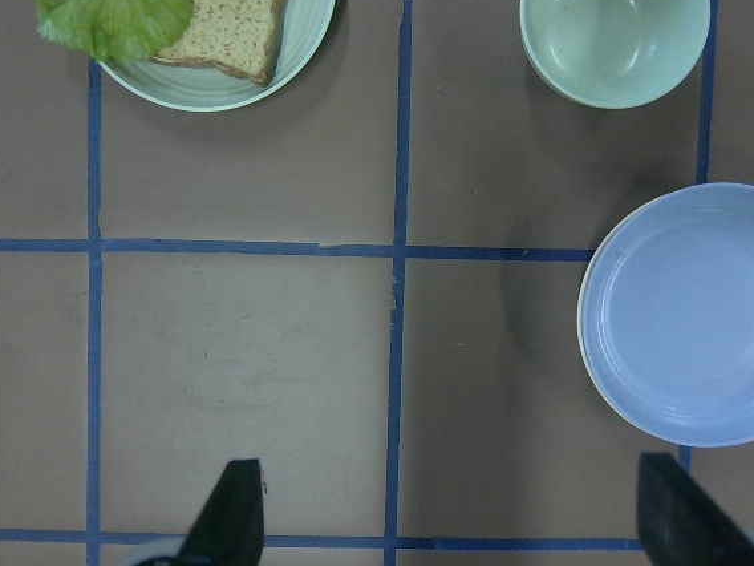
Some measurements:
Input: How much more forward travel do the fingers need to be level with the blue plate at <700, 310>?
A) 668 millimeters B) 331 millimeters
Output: B)
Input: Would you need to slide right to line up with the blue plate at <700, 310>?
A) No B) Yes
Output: B)
